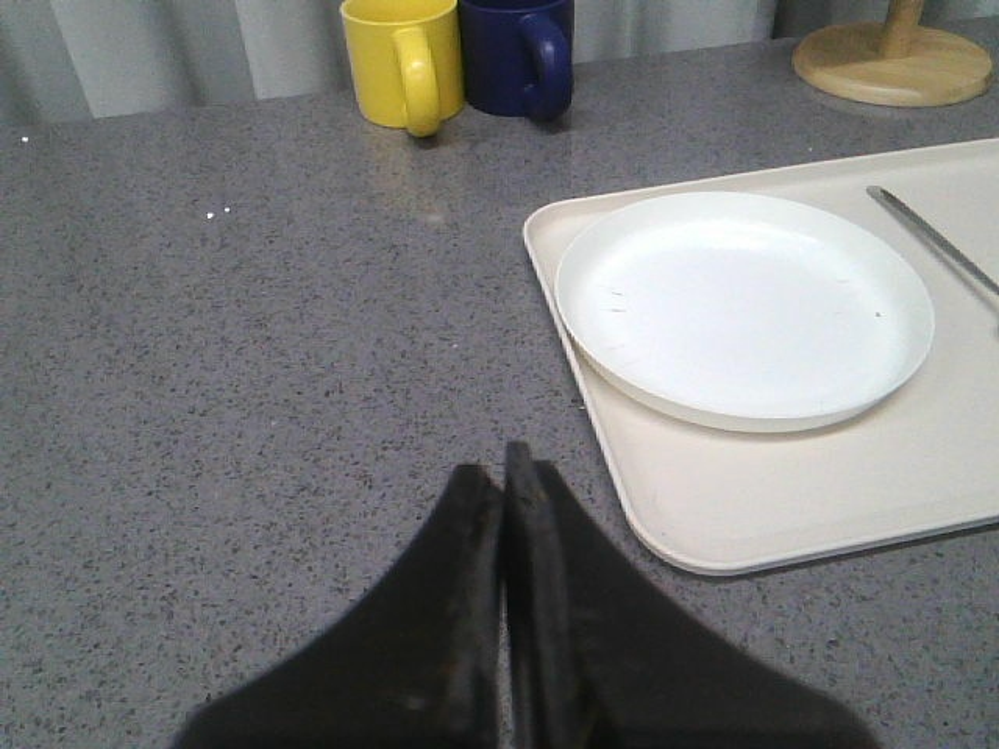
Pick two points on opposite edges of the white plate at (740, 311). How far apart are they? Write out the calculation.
Physical size ~ 18.3 cm
Opposite edges: (556, 277), (928, 347)
Size in pixels = sqrt((928 - 556)**2 + (347 - 277)**2) = 379 px
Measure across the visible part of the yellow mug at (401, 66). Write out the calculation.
Physical size ~ 8.3 cm
Opposite edges: (351, 71), (460, 62)
Size in pixels = sqrt((460 - 351)**2 + (71 - 62)**2) = 109 px
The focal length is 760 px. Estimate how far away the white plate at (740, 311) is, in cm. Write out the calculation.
Distance = focal length * physical size / size in pixels = 760 * 18.3 / 379 = 36.7 cm
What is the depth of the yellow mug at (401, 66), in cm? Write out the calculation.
Distance = focal length * physical size / size in pixels = 760 * 8.3 / 109 = 57.9 cm
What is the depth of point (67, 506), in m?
0.334
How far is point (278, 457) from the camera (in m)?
0.348
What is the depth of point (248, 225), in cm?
50.0
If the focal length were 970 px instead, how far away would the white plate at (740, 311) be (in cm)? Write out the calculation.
Distance = focal length * physical size / size in pixels = 970 * 18.3 / 379 = 46.8 cm
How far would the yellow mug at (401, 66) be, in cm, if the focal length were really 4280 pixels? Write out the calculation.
Distance = focal length * physical size / size in pixels = 4280 * 8.3 / 109 = 325.9 cm
